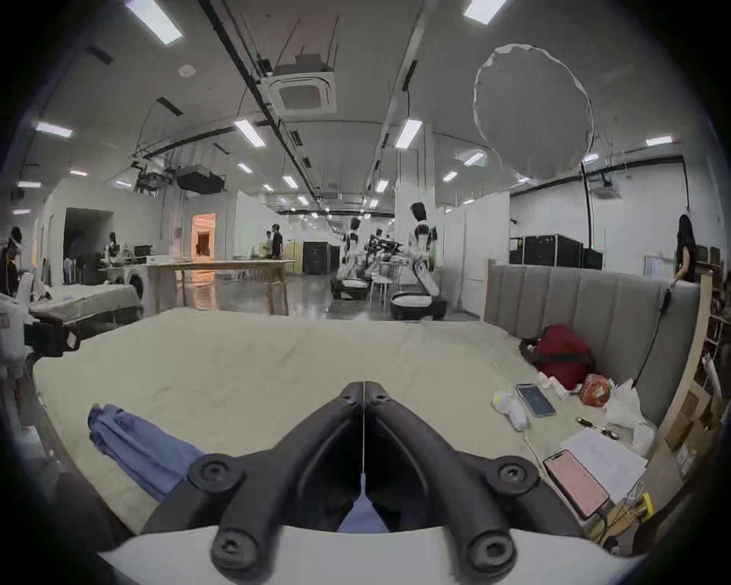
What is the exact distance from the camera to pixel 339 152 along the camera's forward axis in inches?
260.66

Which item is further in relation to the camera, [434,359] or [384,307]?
[384,307]

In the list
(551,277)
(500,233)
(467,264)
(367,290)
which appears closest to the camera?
(551,277)

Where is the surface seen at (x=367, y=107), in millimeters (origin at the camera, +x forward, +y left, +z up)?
(4273, -48, 4825)

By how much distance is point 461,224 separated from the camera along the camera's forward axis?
332.7 centimetres

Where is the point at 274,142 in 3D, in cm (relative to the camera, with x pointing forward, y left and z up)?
(545.2, 293.2, 481.6)

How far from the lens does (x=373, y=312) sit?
323.8 cm

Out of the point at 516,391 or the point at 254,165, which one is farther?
the point at 254,165

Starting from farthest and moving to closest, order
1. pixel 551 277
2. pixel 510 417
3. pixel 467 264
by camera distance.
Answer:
pixel 467 264
pixel 551 277
pixel 510 417

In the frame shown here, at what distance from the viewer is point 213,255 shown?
617.5 centimetres

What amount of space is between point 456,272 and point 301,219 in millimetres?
6009

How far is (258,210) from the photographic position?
7.225 m

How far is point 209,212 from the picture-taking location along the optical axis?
5900mm

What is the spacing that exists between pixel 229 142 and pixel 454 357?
8.431 m

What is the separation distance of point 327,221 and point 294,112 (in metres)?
4.921

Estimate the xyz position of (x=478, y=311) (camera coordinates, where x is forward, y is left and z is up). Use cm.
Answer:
(291.9, -165.9, -27.3)

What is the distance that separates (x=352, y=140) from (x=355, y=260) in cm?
484.9

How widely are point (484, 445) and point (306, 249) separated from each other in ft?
25.787

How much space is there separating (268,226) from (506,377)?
851.7 cm

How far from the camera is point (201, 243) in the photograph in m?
6.076

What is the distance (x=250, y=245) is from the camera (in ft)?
23.058

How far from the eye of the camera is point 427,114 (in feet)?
14.581

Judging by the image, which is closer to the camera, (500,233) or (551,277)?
(551,277)
